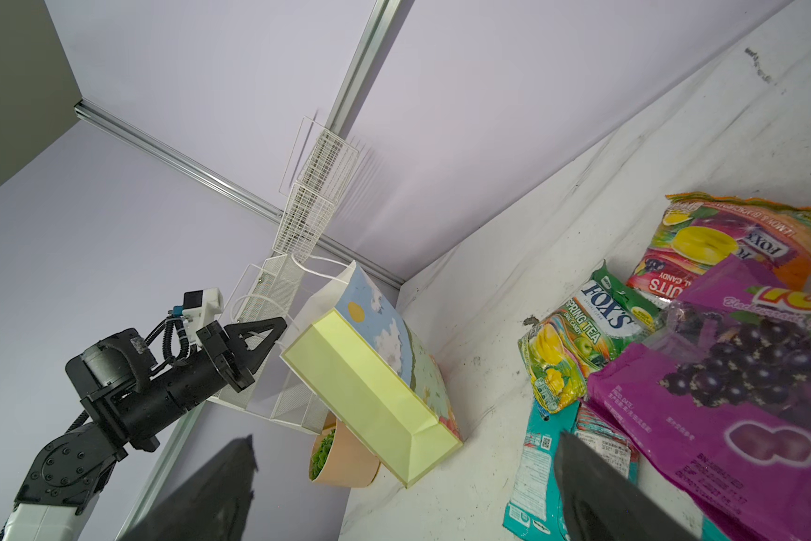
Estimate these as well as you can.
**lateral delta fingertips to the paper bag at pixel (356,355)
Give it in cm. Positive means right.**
-6.1

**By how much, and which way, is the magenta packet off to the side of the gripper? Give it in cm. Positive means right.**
20.9

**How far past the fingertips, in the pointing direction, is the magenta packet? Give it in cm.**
8.4

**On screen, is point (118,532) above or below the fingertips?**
below

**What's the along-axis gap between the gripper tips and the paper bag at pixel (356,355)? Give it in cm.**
26.7

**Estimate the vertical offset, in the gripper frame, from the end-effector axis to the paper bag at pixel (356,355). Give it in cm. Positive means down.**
19.1

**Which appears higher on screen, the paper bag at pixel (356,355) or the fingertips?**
the paper bag at pixel (356,355)

